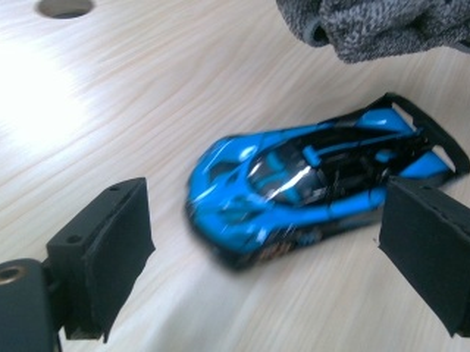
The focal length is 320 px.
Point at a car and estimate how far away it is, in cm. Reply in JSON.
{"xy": [285, 185], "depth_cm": 15.7}
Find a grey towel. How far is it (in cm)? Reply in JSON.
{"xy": [372, 30], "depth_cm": 13.3}
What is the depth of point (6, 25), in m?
0.263
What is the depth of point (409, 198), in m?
0.077
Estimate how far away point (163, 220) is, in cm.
16.9
